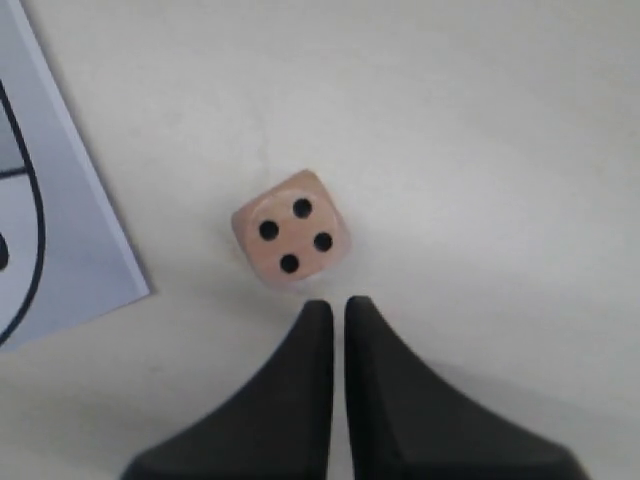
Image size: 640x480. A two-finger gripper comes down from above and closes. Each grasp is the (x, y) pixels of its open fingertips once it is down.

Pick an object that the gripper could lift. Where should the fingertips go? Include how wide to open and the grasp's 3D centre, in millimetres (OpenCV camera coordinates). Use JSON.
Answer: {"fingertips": [[222, 268], [360, 184]], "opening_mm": 53, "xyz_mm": [-9, 2, 161]}

